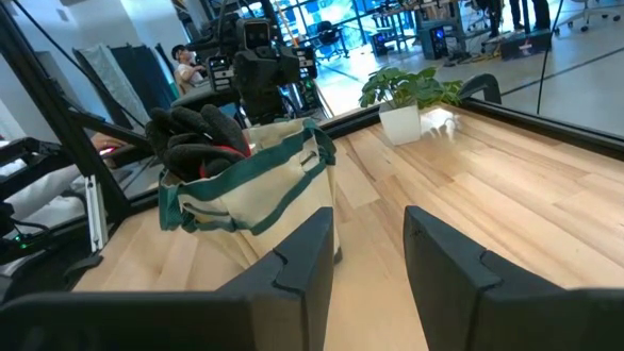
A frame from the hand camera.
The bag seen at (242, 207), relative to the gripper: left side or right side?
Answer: Left.
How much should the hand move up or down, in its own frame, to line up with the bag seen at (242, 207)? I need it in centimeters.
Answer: Down: 9.2 cm.
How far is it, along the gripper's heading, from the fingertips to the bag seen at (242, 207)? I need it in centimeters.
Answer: 17.9 cm.
